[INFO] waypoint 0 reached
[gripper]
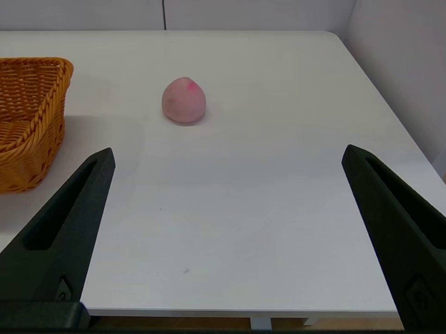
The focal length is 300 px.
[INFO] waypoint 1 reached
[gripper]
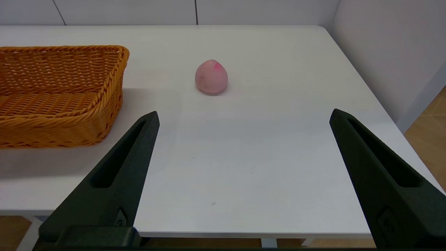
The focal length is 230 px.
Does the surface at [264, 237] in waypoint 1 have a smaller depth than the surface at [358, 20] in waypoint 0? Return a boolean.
true
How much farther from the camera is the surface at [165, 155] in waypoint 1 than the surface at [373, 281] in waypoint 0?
5.0 cm
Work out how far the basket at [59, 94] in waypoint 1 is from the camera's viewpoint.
39.9 cm
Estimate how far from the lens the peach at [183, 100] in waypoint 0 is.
38.9 cm
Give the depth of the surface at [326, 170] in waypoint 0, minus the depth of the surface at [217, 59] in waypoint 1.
-14.9 cm
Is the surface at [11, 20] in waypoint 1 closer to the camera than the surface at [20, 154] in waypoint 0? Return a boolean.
false
